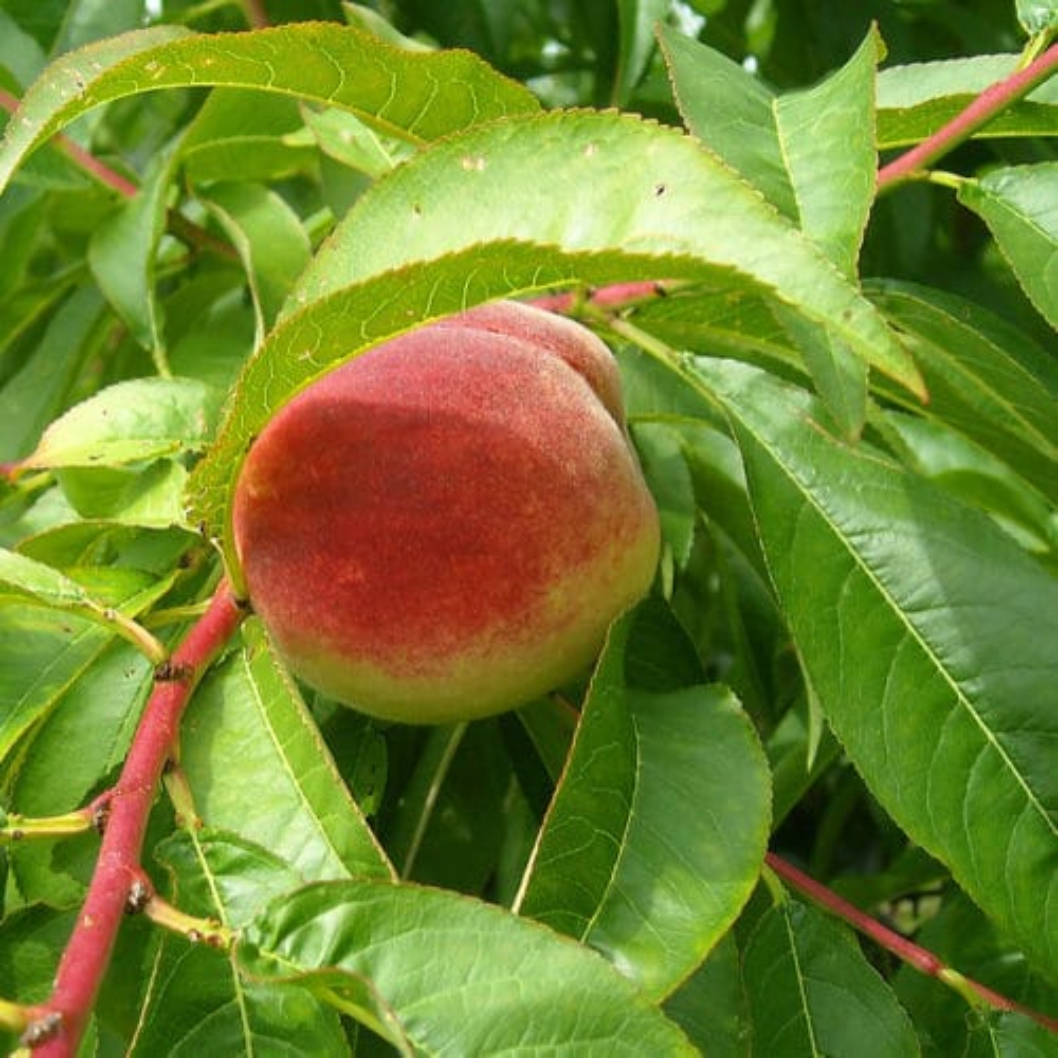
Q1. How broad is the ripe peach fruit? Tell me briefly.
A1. 69 mm, roughly.

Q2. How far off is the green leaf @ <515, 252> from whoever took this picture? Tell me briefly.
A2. Looks like 322 mm.

